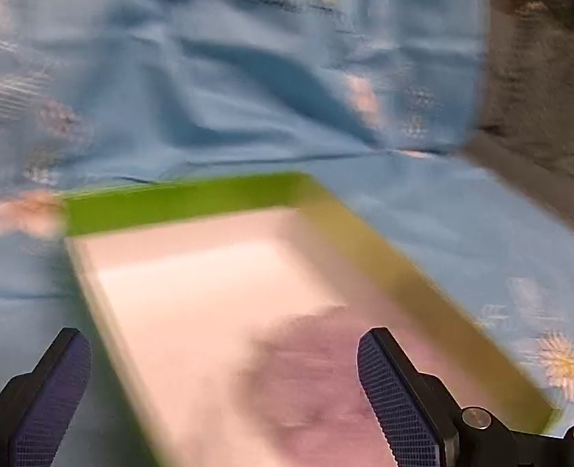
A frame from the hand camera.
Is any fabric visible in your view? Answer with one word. Yes
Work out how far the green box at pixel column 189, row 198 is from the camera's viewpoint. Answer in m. Around 0.296m.
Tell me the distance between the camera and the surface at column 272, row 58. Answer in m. That's 0.454m.
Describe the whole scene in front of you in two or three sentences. An open box with green edges and a pale interior sits in front of my dark gripper fingers, with a blurry pinkish-mauve item inside it. Around and behind the box is blue fabric with a floral pattern, and there is a brownish-grey area at the upper right.
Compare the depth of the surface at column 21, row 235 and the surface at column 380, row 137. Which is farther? The surface at column 380, row 137 is farther.
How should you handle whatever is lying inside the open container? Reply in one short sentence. Lower the gripper slowly and grasp it gently, keeping clear of the container's walls.
